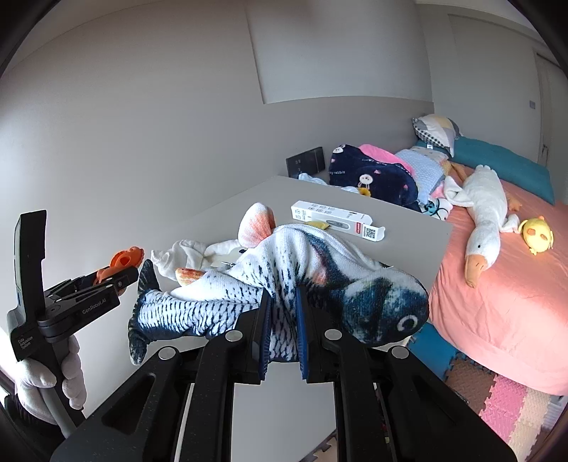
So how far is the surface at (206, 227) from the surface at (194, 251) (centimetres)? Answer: 16.0 cm.
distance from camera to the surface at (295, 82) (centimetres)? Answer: 54.8 cm.
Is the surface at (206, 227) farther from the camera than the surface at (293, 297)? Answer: Yes.
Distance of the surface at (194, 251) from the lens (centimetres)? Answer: 29.7 cm.
